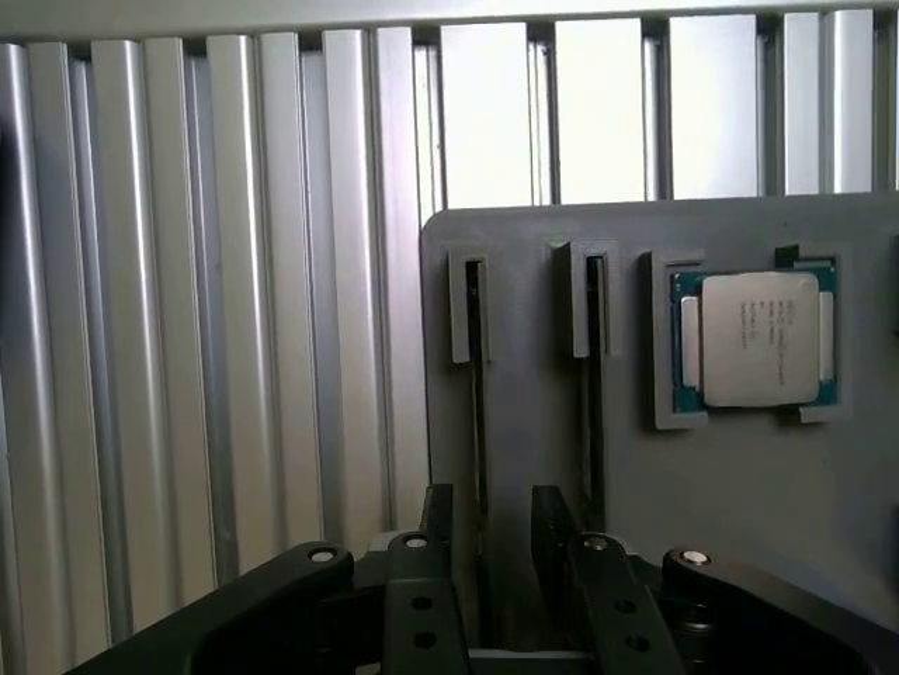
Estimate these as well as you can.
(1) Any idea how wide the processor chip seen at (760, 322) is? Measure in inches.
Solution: 1.5in
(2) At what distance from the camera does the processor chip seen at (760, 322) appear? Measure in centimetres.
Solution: 17.3cm
